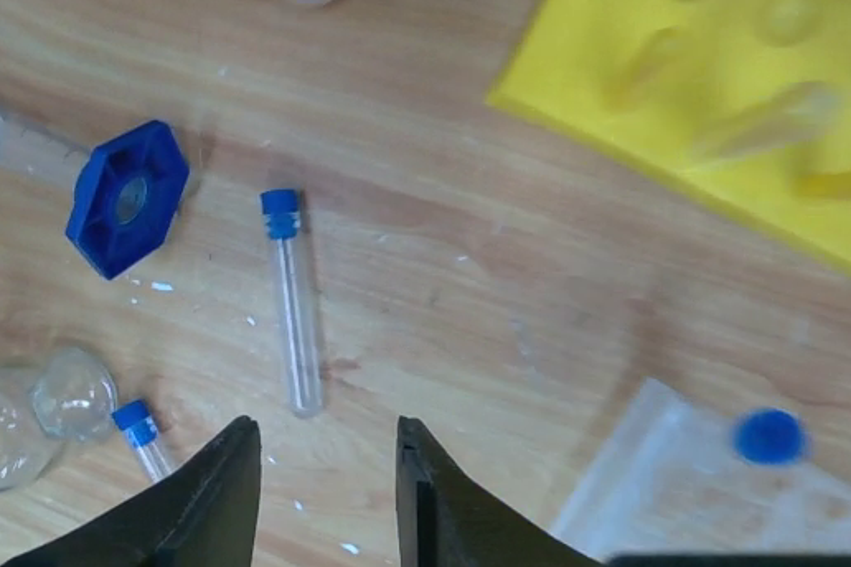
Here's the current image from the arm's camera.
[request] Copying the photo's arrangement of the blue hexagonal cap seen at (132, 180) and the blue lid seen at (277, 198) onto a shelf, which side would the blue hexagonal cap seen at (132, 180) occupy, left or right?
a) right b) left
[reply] b) left
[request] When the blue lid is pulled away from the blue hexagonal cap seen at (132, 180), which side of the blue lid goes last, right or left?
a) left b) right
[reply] a) left
